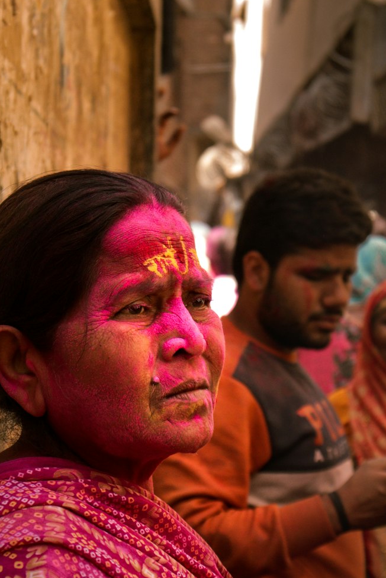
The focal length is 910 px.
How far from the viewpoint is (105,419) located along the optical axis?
4.20ft

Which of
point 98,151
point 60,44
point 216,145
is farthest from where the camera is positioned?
point 216,145

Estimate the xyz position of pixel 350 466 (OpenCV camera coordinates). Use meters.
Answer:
(0.47, 0.53, 2.68)

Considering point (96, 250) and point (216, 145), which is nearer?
point (96, 250)

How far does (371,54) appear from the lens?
11667mm

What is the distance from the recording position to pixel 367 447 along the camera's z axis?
336 centimetres

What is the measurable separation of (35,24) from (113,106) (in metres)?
2.33

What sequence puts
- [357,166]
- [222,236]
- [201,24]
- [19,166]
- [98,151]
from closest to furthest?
[19,166]
[98,151]
[222,236]
[357,166]
[201,24]

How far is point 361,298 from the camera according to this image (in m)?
5.57

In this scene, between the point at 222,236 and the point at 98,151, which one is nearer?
the point at 98,151

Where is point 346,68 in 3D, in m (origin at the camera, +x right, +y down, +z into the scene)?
(2.03, -2.93, 12.34)

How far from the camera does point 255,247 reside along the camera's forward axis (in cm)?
272

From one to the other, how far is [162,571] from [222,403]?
42.4 inches

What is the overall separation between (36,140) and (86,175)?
1409mm

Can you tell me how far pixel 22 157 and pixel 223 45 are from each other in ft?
90.4

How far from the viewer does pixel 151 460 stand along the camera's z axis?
4.50 ft

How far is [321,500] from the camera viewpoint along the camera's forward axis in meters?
2.18

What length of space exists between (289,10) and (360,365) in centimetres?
1474

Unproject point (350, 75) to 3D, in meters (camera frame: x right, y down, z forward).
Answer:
(2.05, -2.78, 12.10)

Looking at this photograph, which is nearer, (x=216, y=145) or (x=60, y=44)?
(x=60, y=44)

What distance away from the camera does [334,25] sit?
43.3ft

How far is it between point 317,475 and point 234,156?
709 inches

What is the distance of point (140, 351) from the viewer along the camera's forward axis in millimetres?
1295
